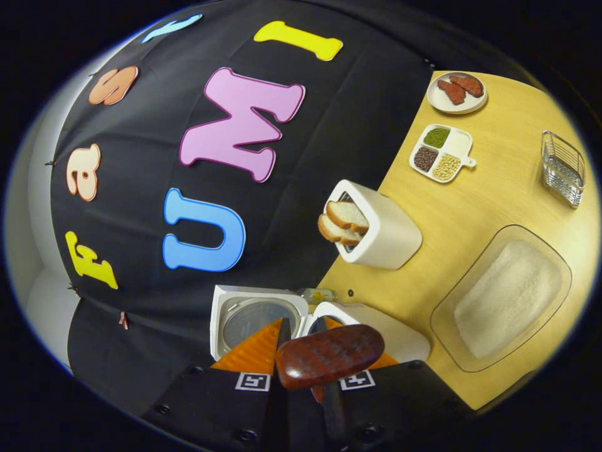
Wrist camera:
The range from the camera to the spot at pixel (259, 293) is 0.385 metres.
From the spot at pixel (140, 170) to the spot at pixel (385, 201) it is 0.746 metres.
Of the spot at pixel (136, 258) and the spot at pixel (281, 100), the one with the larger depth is the spot at pixel (136, 258).
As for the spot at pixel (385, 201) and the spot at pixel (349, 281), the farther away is the spot at pixel (349, 281).
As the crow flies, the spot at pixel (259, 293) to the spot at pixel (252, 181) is 0.384 metres.
